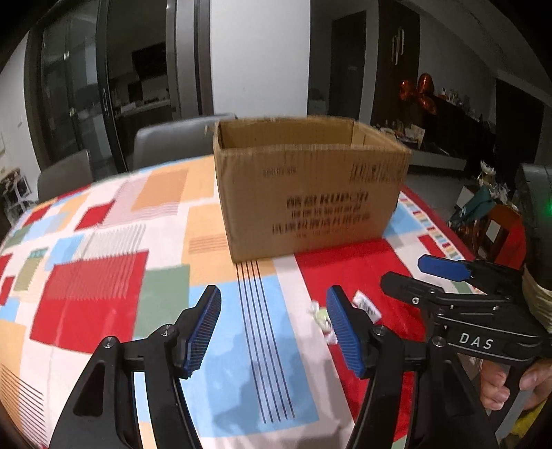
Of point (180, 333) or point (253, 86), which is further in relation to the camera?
point (253, 86)

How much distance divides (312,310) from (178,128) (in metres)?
0.65

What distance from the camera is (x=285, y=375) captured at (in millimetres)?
171

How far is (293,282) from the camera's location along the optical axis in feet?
0.83

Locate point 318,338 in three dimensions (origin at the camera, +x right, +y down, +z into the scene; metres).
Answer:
(0.047, 0.108, 0.200)

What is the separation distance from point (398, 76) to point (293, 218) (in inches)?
105.90

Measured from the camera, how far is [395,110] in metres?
1.93

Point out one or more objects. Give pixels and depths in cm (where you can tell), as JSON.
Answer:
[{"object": "packet", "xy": [367, 305]}, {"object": "open cardboard box", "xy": [311, 186], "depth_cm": 21.3}, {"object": "table", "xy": [104, 276], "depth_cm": 24.6}]

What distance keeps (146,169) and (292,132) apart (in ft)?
1.51

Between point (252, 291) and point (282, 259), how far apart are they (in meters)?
0.06

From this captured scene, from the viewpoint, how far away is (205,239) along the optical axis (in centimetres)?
31.1

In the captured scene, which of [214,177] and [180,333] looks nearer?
[180,333]

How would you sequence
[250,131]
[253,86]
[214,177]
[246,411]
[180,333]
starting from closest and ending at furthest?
[180,333] → [246,411] → [250,131] → [214,177] → [253,86]

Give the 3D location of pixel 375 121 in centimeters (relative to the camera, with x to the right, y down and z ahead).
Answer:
(120.9, -134.3, 205.2)

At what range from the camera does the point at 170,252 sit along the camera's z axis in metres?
0.29

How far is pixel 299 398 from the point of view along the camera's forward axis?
153 mm

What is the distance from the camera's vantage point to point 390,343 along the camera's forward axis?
0.209 feet

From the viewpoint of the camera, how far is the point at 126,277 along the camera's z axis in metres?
0.25
